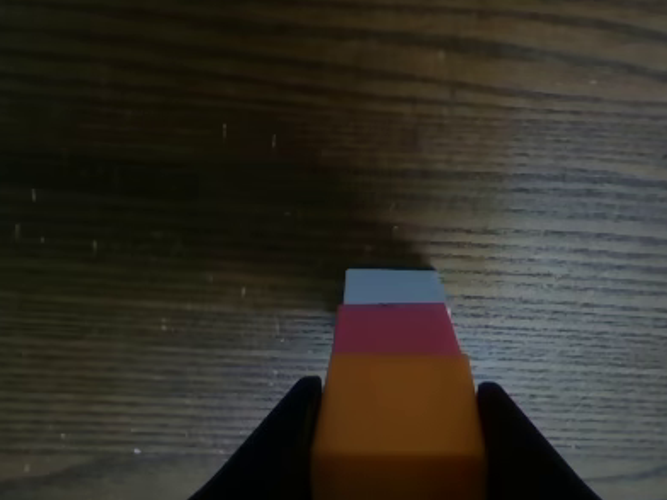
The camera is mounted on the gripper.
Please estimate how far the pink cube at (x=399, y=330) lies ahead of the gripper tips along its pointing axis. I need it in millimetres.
24mm

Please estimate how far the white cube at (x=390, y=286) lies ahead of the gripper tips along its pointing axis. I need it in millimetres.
50mm

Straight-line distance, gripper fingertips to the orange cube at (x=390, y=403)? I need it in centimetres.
1.0cm

